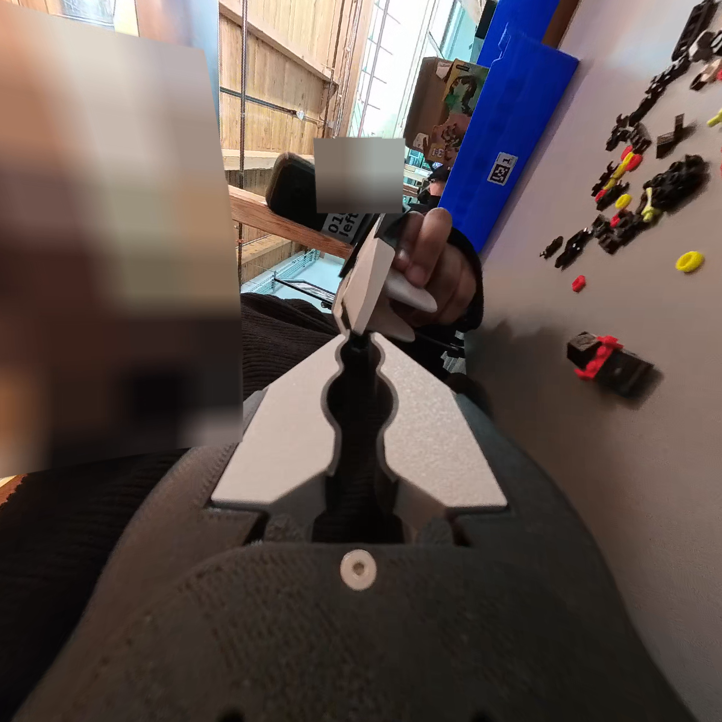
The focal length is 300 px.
[request] Would you say the surface at (x=681, y=412) is behind the small black-and-red assembly @ (x=609, y=361), depth-wise, from the camera's view?
A: No
B: Yes
[reply] A
[request] Quick check: how far is the surface at (x=510, y=307) from the small black-and-red assembly @ (x=609, y=361)?
A: 187 mm
B: 116 mm
C: 72 mm
[reply] A
[request] 10000 mm: is the surface at (x=381, y=42) farther than that from the camera?
A: No
B: Yes
[reply] A
[request] The surface at (x=207, y=5) or the surface at (x=373, y=29), farther from camera?
A: the surface at (x=373, y=29)
B: the surface at (x=207, y=5)
[reply] A
[request] Looking at this photo, what's the depth of the surface at (x=364, y=498)?
A: 235 mm
B: 660 mm
C: 394 mm
D: 1107 mm
[reply] A
[request] How far away does the surface at (x=510, y=307) sit from the point where this was shot?
A: 91 mm
B: 574 mm
C: 168 mm
D: 310 mm
[reply] D
